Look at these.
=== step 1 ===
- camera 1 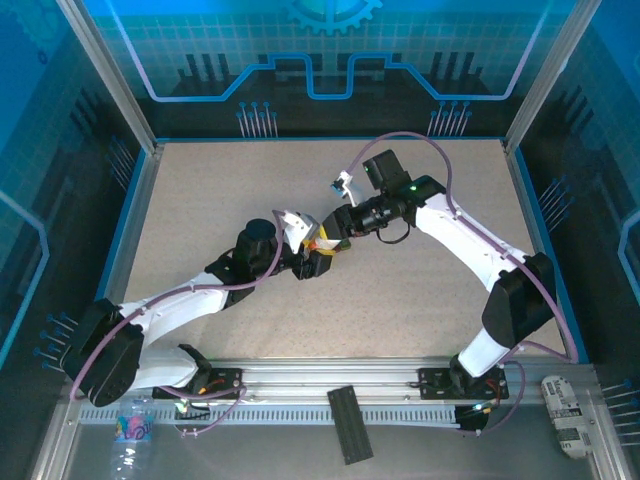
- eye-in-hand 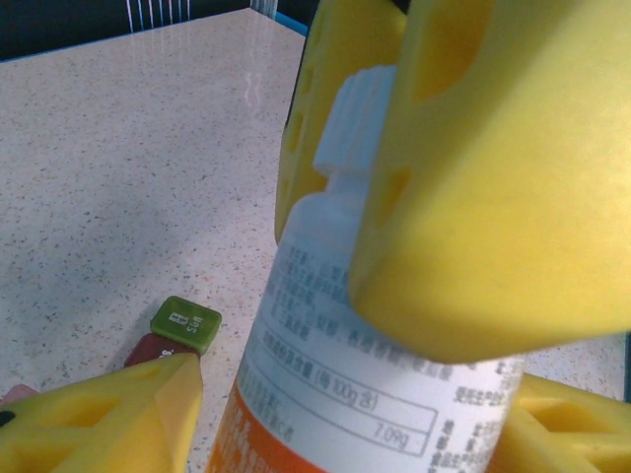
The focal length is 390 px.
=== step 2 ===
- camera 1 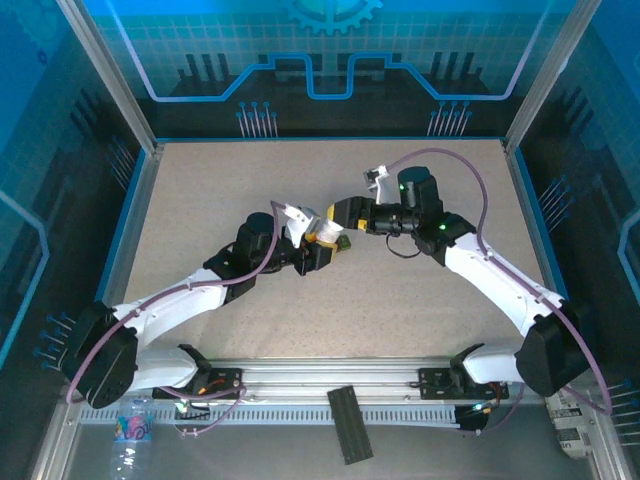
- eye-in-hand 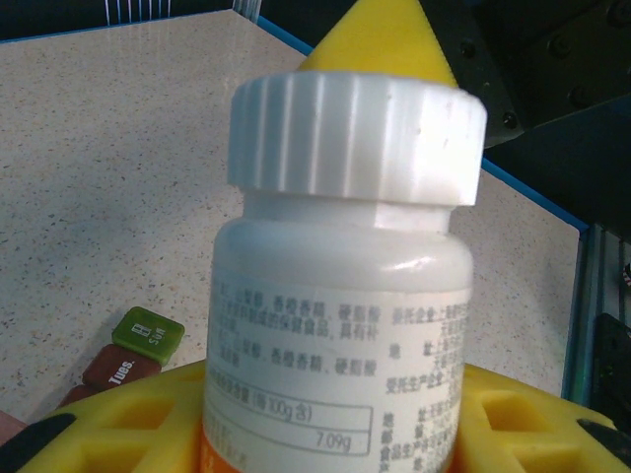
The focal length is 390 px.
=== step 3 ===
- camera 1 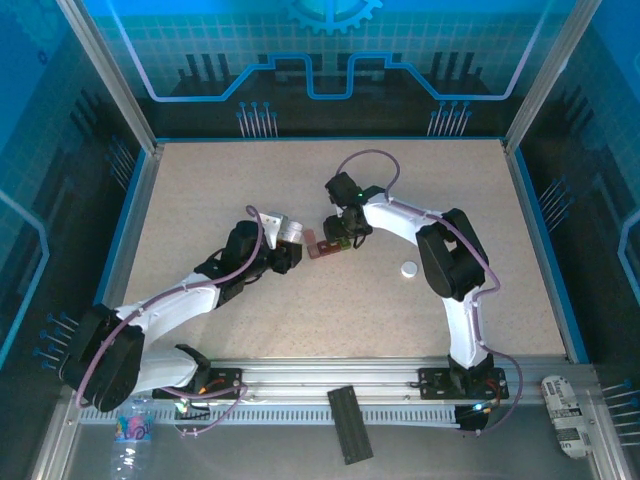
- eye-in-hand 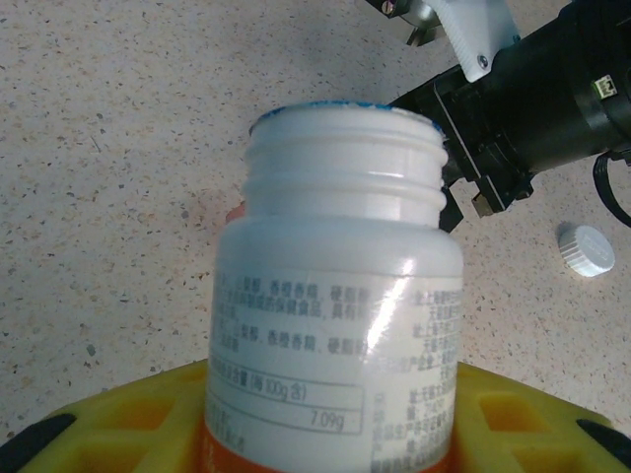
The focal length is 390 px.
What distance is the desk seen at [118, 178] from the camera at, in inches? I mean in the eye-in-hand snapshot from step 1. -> The desk seen at [118, 178] sits about 14.0 inches away.
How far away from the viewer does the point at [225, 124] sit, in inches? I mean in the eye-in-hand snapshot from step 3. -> About 10.3 inches from the camera.
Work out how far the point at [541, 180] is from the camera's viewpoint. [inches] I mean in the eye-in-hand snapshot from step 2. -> Maybe 24.2 inches.
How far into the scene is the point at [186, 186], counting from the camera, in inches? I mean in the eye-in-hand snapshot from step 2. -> The depth is 15.1 inches.
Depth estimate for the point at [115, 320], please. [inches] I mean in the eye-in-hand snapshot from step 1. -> Roughly 10.5 inches.
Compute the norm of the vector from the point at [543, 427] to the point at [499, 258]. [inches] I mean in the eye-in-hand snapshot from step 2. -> Best guess: 17.4 inches.
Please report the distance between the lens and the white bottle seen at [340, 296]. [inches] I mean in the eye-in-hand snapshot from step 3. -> 2.1 inches or so.
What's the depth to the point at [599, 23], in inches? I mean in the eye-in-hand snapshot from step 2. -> It's roughly 3.8 inches from the lens.
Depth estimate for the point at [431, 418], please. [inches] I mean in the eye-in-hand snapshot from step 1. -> Estimated at 1.9 inches.
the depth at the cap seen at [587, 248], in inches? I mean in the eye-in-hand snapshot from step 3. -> The cap seen at [587, 248] sits about 12.0 inches away.
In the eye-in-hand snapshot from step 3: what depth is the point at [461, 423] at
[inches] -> I'd estimate 2.4 inches.
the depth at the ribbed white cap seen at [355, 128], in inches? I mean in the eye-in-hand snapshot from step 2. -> The depth is 2.1 inches.
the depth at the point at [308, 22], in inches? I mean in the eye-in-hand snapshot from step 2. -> About 27.6 inches.
